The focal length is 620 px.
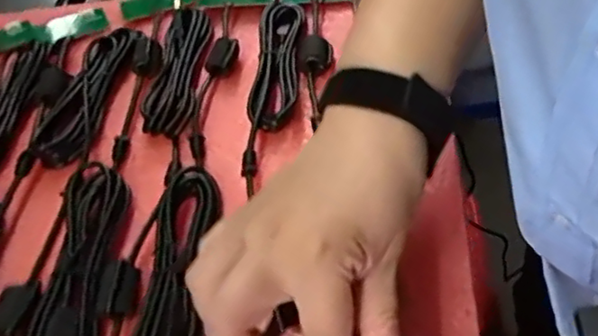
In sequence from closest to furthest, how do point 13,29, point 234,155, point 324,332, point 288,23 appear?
point 324,332 < point 234,155 < point 288,23 < point 13,29

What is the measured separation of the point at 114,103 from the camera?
0.504 meters

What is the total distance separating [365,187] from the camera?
10.92 inches

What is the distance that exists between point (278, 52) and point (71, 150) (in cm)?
16.8

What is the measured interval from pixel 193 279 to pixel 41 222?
0.712ft

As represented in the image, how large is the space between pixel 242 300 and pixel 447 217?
162mm

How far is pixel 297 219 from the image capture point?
10.84 inches

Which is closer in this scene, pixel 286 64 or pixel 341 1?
pixel 286 64

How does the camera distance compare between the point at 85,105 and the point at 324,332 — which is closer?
the point at 324,332

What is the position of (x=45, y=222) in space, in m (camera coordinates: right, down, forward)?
(-0.170, 0.037, 0.459)

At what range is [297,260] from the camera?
0.865 ft

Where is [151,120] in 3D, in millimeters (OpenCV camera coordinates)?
(-103, -35, 467)

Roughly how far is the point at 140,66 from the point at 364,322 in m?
0.321

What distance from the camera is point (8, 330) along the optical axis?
37.8cm

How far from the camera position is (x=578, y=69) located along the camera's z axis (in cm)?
19.2

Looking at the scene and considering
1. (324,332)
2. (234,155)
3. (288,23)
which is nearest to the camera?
(324,332)

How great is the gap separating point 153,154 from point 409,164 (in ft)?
0.769

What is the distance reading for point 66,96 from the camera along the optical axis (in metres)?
0.498

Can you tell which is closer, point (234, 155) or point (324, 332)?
point (324, 332)

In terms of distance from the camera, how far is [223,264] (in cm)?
27.9

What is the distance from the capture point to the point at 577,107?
200 millimetres

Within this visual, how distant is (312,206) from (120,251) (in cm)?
18.0

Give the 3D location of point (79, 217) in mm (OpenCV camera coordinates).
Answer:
(-137, 31, 424)
